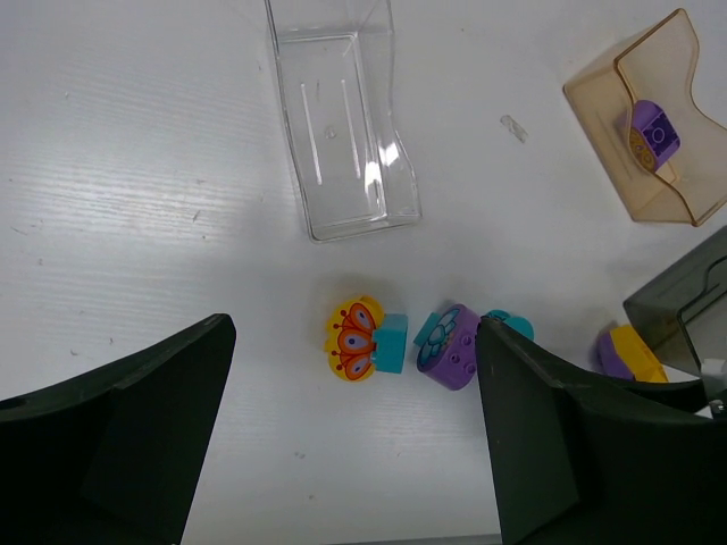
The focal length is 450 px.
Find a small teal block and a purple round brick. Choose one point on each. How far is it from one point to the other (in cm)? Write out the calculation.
Small teal block: at (390, 337), depth ≈ 31.8 cm
Purple round brick: at (445, 358), depth ≈ 33.4 cm
Difference across the image ≈ 4.6 cm
Depth difference = 33.4 - 31.8 = 1.6 cm
Total distance = sqrt(difference across the image^2 + depth difference^2) = sqrt(4.6^2 + 1.6^2) = 4.9 cm
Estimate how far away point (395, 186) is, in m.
0.369
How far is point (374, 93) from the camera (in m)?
0.356
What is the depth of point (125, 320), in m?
0.327
